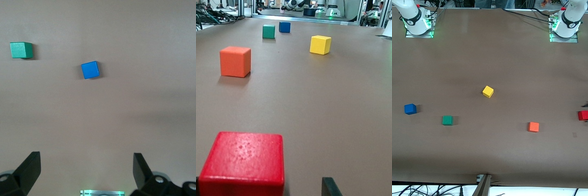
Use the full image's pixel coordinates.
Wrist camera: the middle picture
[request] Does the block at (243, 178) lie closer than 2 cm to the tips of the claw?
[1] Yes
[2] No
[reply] 2
